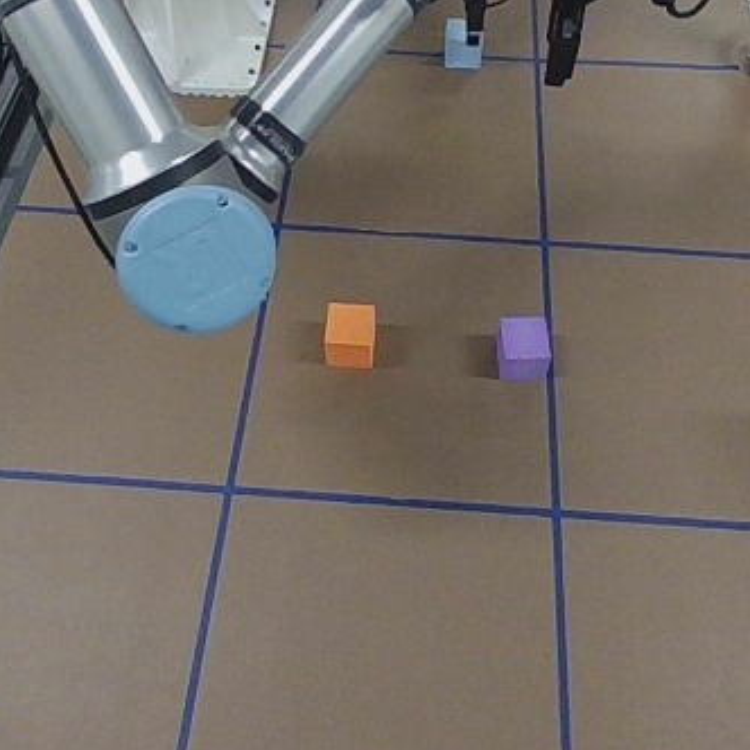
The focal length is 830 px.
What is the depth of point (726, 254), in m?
1.22
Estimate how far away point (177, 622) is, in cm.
93.5
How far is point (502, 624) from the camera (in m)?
0.93
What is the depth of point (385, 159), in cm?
132.6
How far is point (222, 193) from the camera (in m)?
0.61
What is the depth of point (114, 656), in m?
0.91
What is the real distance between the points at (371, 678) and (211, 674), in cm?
17.3
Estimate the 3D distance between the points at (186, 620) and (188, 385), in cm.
29.1
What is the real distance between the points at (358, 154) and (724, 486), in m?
0.71
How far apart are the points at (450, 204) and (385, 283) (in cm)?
17.6
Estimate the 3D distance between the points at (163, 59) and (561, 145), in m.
0.69
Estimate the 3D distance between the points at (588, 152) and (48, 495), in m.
0.92
